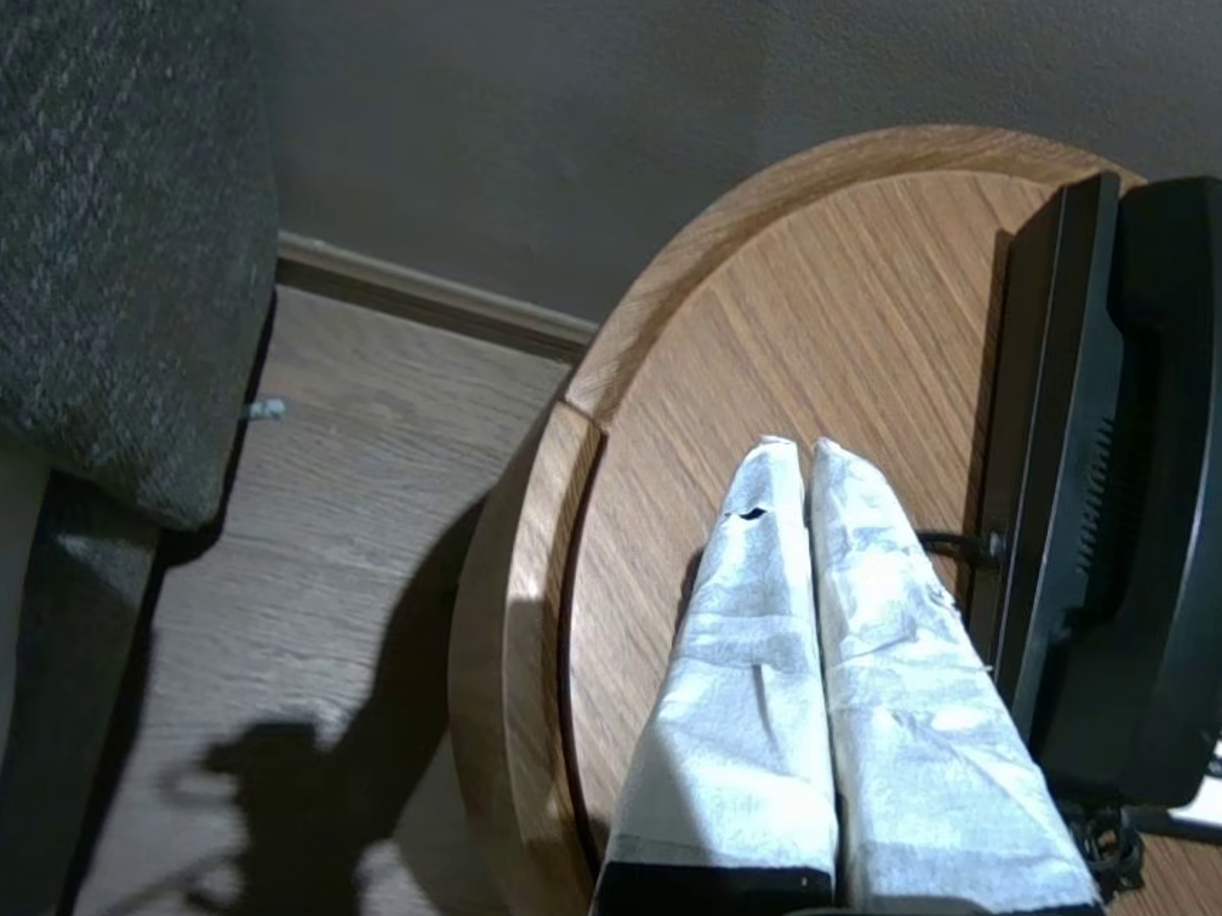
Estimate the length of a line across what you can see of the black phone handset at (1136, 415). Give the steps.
Real span ≈ 19.3 cm
Opposite edges: (1095, 802), (1162, 183)
Apparent span = √((1162 - 1095)² + (802 - 183)²) = 623 px
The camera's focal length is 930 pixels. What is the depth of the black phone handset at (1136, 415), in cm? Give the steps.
Depth = focal length · real span / apparent span = 930 · 19.3 / 623 = 28.8 cm
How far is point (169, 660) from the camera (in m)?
0.84
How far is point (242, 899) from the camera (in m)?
0.85
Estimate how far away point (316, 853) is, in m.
0.88
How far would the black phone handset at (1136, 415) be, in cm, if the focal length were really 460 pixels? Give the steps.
Depth = focal length · real span / apparent span = 460 · 19.3 / 623 = 14.3 cm
